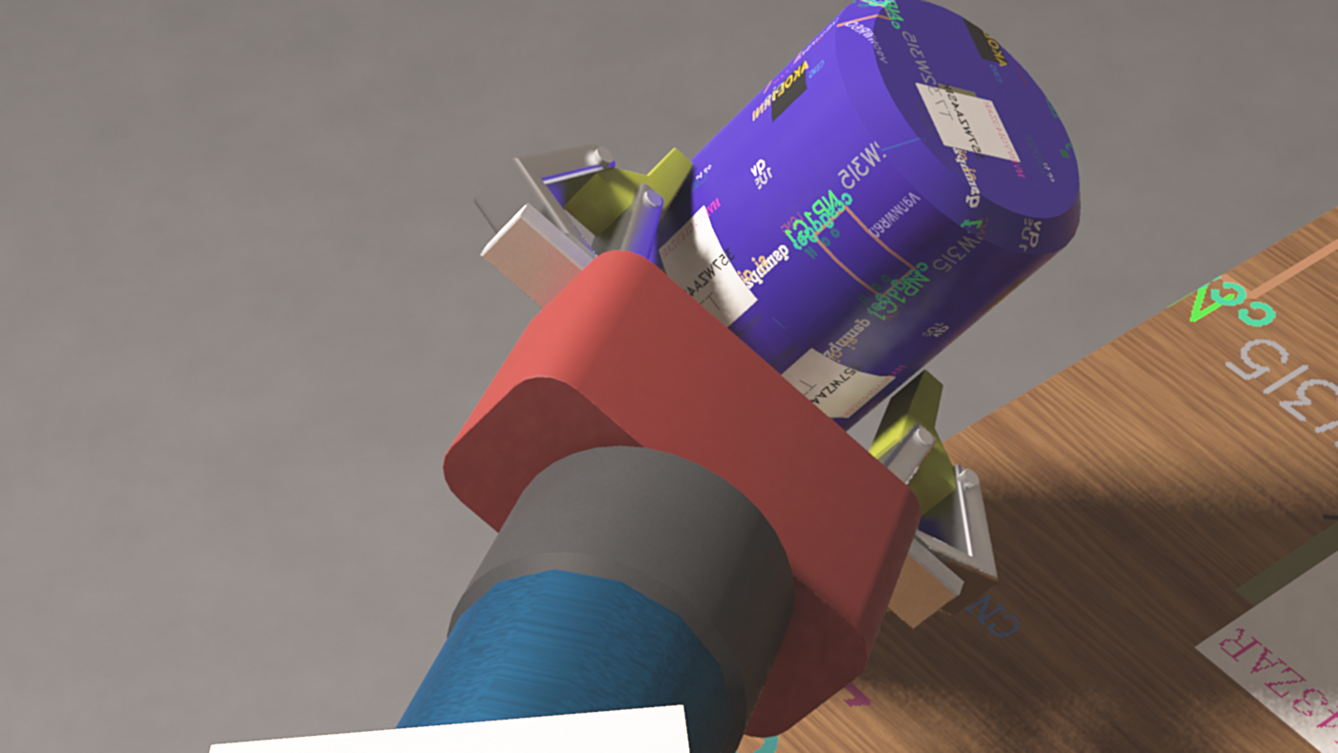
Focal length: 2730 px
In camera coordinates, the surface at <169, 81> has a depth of 1.91 m.
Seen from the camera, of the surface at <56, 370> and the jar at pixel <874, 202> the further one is the surface at <56, 370>.
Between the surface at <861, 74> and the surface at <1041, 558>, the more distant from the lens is the surface at <1041, 558>.
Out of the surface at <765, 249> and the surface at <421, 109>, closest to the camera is the surface at <765, 249>.
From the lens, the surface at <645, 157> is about 1.83 m away.
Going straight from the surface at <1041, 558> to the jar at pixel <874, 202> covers 0.17 m.
